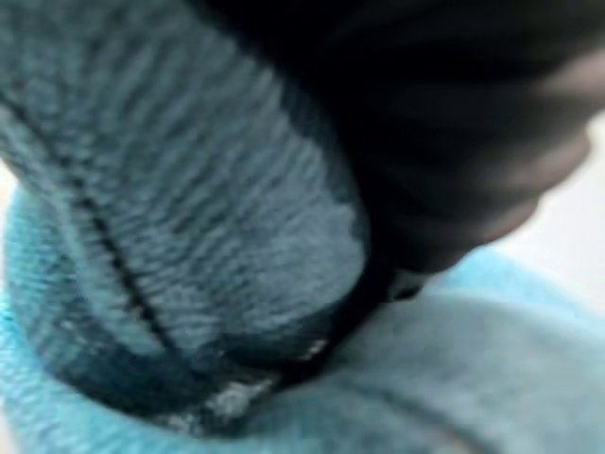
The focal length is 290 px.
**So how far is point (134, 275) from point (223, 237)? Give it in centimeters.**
Just about 2.5 cm.

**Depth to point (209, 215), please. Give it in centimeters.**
The camera is 6.3 cm from point (209, 215).

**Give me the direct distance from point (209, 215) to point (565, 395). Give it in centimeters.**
Approximately 9.1 cm.

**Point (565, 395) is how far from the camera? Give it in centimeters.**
About 6.9 cm.

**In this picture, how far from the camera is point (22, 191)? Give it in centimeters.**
Roughly 7.0 cm from the viewpoint.

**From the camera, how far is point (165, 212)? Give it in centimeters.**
Estimated at 6.2 cm.

